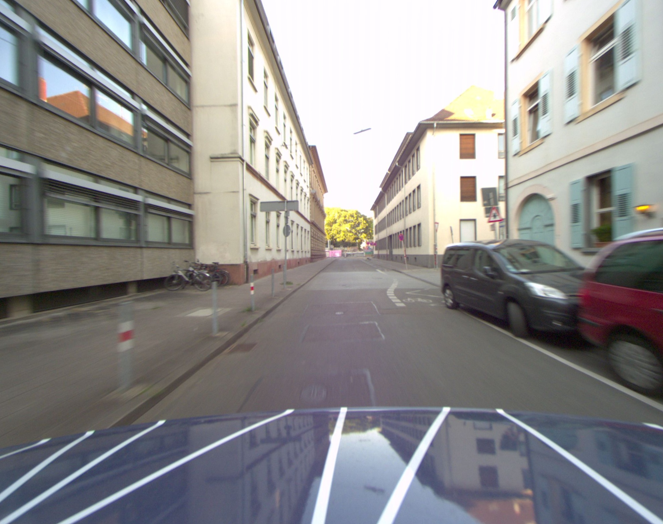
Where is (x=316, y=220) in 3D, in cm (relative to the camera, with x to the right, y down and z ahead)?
(-233, -691, 5093)

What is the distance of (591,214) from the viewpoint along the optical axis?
8032 mm

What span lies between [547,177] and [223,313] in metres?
10.9

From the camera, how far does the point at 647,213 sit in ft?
20.4

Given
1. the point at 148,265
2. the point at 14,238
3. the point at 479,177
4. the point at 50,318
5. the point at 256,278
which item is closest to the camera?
the point at 14,238

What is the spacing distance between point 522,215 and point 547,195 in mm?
1863

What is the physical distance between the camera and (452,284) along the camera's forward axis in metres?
7.62

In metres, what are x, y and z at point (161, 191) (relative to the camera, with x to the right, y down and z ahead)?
(-6.23, -2.62, 11.43)

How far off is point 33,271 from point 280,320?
539 centimetres

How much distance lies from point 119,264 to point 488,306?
10056mm

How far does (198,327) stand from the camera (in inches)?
269

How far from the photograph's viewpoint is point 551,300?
4.73m

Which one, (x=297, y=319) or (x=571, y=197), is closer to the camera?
(x=297, y=319)

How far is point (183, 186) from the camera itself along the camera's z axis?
512 inches

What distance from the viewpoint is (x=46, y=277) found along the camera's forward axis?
7148mm

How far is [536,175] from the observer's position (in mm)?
10223

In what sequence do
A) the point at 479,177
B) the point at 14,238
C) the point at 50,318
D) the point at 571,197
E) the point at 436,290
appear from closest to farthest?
the point at 14,238 → the point at 50,318 → the point at 571,197 → the point at 436,290 → the point at 479,177

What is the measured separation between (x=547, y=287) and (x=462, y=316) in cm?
271

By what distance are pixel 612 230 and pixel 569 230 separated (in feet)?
4.80

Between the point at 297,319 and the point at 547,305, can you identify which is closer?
the point at 547,305

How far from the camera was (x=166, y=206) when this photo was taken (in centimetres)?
1188

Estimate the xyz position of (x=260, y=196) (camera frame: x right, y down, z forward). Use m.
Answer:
(-3.99, -3.72, 17.44)

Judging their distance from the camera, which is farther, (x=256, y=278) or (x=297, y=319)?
(x=256, y=278)
